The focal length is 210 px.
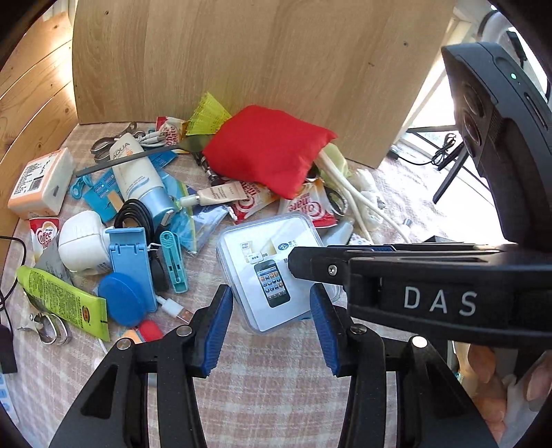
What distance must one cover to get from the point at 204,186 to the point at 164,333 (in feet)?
0.500

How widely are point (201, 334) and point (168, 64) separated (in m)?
0.292

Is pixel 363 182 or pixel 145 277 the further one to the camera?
pixel 363 182

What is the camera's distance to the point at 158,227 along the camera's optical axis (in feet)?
0.501

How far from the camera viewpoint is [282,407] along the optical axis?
0.460 feet

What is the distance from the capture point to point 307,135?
0.190 meters

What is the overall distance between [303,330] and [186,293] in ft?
0.354

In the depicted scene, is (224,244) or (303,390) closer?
(224,244)

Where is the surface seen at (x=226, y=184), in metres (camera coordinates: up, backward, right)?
(0.050, -0.207, -0.046)

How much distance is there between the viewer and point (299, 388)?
0.494ft

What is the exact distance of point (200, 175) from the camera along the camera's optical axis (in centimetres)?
22.2

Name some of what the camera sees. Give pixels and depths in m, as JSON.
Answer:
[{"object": "blue stand", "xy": [132, 262], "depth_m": 0.140}, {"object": "checked cloth", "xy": [276, 379], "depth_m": 0.152}]

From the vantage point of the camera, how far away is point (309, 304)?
0.391 ft

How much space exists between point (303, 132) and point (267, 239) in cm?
12.6

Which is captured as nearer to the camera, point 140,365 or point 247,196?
point 140,365

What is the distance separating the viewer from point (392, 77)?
0.176 metres

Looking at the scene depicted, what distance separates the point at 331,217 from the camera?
8.14 inches

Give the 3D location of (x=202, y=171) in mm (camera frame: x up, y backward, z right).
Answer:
(71, -226, -80)
